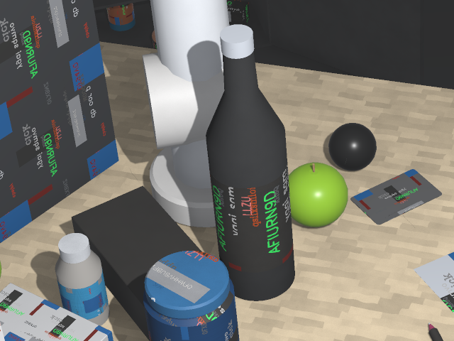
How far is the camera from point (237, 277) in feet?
4.818

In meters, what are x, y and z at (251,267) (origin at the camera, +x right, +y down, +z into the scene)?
(0.024, 0.096, 1.453)

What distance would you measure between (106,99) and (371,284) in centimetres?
36.4

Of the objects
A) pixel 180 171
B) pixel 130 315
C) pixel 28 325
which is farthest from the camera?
pixel 180 171

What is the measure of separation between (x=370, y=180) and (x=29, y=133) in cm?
37.7

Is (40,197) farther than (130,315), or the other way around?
(40,197)

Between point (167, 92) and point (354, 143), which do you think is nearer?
point (167, 92)

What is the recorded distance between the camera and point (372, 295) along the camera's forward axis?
4.842 ft

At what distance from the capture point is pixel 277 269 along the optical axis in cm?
146.3

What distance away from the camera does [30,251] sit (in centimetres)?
156.8

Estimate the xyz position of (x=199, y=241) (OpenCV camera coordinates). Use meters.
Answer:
(-0.029, 0.076, 1.558)

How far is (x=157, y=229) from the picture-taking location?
1504 millimetres

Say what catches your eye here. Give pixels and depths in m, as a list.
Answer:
- ball (352,146): 1.592 m
- jar (190,299): 1.302 m

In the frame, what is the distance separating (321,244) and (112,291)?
0.740 ft

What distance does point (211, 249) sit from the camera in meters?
1.547

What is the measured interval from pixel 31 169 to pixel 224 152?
0.952 feet

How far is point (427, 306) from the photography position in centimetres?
145.7

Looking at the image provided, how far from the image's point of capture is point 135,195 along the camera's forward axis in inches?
60.95
